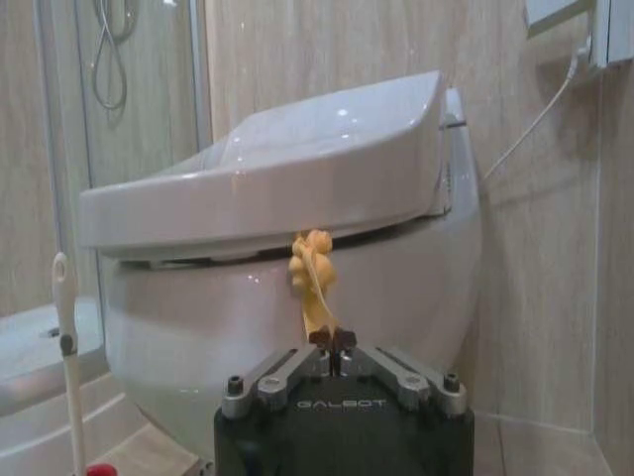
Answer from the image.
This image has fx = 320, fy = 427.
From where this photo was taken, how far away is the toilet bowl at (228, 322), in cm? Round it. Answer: The toilet bowl at (228, 322) sits about 24 cm away.
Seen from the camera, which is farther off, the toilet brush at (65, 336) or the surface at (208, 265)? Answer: Looks like the toilet brush at (65, 336).
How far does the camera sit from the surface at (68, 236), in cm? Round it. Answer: Depth: 75 cm.
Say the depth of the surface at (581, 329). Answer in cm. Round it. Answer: 64 cm or so.
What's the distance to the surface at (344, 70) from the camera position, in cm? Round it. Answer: I'd say 89 cm.
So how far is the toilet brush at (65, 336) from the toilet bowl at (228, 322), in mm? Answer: Estimated: 417 mm.
